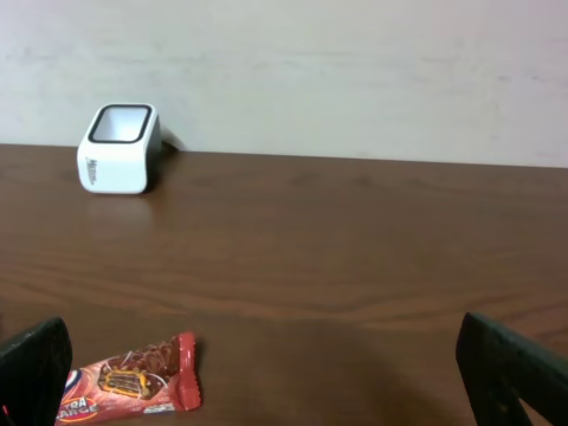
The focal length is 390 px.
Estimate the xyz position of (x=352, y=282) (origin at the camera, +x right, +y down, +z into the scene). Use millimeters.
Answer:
(62, 64, 361)

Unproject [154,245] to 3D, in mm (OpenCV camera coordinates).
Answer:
(-137, 34, 396)

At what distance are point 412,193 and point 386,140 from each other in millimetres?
114

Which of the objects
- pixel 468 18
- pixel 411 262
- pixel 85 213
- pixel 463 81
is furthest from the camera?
pixel 463 81

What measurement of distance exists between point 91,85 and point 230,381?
502 mm

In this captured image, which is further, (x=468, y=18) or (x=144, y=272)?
(x=468, y=18)

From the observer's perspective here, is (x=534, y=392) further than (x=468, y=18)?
No

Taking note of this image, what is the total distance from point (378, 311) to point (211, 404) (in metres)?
0.156

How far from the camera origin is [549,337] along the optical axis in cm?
31.5

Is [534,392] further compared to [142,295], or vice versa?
[142,295]

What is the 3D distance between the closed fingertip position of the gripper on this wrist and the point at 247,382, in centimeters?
19.3

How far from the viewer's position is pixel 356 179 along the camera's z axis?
21.28 inches

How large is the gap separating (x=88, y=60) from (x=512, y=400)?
24.89 inches

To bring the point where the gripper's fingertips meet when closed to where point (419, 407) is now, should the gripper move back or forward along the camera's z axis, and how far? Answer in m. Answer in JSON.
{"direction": "forward", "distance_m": 0.164}

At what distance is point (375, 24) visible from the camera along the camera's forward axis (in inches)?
19.95

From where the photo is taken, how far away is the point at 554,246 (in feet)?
1.387

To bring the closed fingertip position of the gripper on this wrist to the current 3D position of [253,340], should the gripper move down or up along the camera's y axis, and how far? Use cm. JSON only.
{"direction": "down", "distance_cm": 6.5}

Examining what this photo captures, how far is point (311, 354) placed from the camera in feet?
0.954

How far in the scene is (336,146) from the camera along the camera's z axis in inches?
23.52

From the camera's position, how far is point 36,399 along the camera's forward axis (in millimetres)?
76

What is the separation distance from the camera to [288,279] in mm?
360

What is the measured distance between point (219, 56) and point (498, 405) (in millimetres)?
539

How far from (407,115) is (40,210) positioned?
508mm

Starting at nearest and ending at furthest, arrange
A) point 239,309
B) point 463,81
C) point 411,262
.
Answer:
1. point 239,309
2. point 411,262
3. point 463,81

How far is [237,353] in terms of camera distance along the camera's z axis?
28.8 cm

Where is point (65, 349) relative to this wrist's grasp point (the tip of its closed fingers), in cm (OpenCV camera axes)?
(-4.5, -0.2, -0.8)

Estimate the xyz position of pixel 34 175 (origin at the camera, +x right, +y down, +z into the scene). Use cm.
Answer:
(-35.4, -5.3, 51.9)
